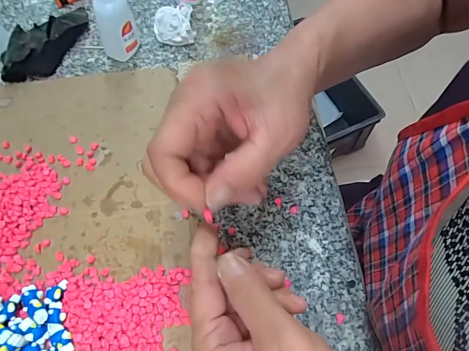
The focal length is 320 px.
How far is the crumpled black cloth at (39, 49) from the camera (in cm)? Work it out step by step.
Edges: (2, 54), (87, 30)
Real span ≈ 10.0 cm
Span in pixels = sqrt((87 - 2)^2 + (54 - 30)^2) = 88 px
Distance = focal length * real span / span in pixels = 320 * 10.0 / 88 = 36.4 cm
